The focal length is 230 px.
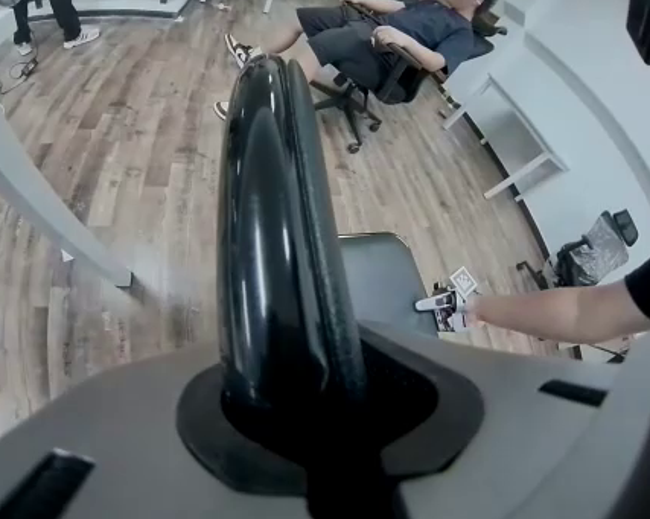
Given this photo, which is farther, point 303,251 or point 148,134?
point 148,134

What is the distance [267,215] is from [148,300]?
809 millimetres

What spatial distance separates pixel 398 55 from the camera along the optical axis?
2.386 ft

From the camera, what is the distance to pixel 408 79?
3.061 ft

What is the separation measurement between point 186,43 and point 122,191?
1269 mm

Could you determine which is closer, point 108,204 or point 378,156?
point 108,204

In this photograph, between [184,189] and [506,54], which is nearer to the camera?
[184,189]

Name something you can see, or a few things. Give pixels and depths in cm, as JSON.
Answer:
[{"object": "office chair", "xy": [405, 60], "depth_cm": 73.3}]

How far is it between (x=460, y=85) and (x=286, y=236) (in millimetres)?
3827

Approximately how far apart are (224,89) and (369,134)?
0.99 m

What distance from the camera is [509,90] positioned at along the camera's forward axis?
1897 millimetres

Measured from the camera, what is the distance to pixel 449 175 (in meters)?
1.69

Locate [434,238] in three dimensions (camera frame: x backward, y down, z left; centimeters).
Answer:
(-132.1, -11.2, -66.4)

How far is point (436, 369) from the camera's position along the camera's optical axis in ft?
0.24

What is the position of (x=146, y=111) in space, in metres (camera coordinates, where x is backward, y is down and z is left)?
(-0.775, -0.664, 0.864)

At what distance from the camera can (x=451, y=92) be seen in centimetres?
251.7

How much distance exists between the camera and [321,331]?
74 millimetres

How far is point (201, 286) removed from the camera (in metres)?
0.73
